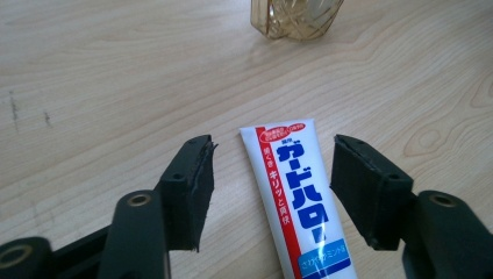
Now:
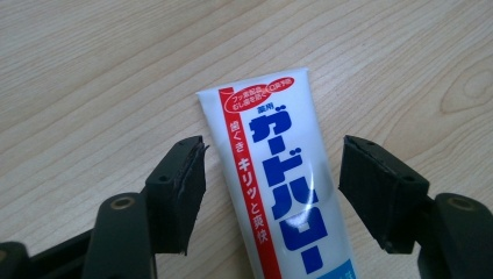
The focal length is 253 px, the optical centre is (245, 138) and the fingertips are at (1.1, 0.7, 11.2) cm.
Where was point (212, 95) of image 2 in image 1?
[250, 131]
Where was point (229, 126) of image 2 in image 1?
[263, 150]
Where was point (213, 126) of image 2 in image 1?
[251, 150]
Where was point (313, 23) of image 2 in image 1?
[317, 90]
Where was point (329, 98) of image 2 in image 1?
[328, 139]
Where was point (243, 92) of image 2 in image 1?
[272, 130]
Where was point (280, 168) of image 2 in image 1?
[297, 178]
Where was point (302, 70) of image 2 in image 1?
[310, 119]
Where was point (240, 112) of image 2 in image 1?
[270, 142]
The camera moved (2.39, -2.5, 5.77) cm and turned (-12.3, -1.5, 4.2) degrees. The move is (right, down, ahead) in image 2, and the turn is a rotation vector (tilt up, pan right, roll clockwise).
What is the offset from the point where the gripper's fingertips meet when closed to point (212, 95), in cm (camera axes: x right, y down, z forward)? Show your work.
In image 1: (250, 131)
Lens distortion: small
Without the rotation = (250, 131) rotated by (12.3, 1.5, -4.2) degrees = (254, 75)
Disparity in x = 254 - 212 = 42 px
Pixels from centre = 254 - 245 = 9 px
Depth = (focal length * move right - pixels from centre * move ahead) / disparity = (253 * 2.39 - 9 * 5.77) / 42 = (604.67 - 51.93) / 42 = 552.74 / 42 = 13.2 cm
Right of the camera = (x - centre x) * depth / focal length = (212 - 245) * 13.2 / 253 = -1.7 cm
Down from the camera = (y - centre y) * depth / focal length = (95 - 138) * 13.2 / 253 = -2.2 cm
Offset = (right, down, depth) - fingertips = (-1.7, -2.2, 13.2) - (1.1, 0.7, 11.2) = (-2.8, -2.9, 2.0) cm
Between the fingers? no
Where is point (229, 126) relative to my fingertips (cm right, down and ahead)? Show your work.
In image 1: (263, 150)
Lens distortion: small
Without the rotation = (263, 150) rotated by (12.3, 1.5, -4.2) degrees = (269, 94)
Disparity in x = 269 - 229 = 40 px
Pixels from centre = 269 - 245 = 24 px
Depth = (focal length * move right - pixels from centre * move ahead) / disparity = (253 * 2.39 - 24 * 5.77) / 40 = (604.67 - 138.48) / 40 = 466.19 / 40 = 11.7 cm
Right of the camera = (x - centre x) * depth / focal length = (229 - 245) * 11.7 / 253 = -0.7 cm
Down from the camera = (y - centre y) * depth / focal length = (126 - 138) * 11.7 / 253 = -0.6 cm
Offset = (right, down, depth) - fingertips = (-0.7, -0.6, 11.7) - (1.1, 0.7, 11.2) = (-1.8, -1.3, 0.5) cm
Between the fingers? maybe
